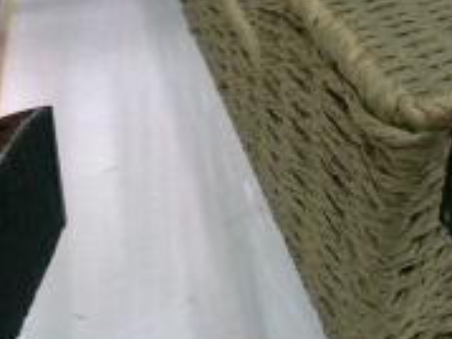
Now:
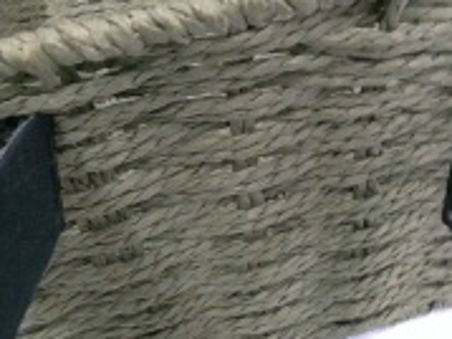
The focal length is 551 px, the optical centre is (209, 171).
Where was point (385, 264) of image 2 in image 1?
out of view
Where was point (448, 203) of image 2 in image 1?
on the gripper
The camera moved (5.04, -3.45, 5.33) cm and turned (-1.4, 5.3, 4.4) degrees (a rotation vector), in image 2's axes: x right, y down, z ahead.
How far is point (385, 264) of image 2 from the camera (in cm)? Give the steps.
In image 1: out of view, so can't triangulate
Depth by eye ≈ 15.0 cm
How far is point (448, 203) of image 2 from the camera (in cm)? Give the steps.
In image 1: it moves with the camera, so can't triangulate
Depth by eye ≈ 11.0 cm
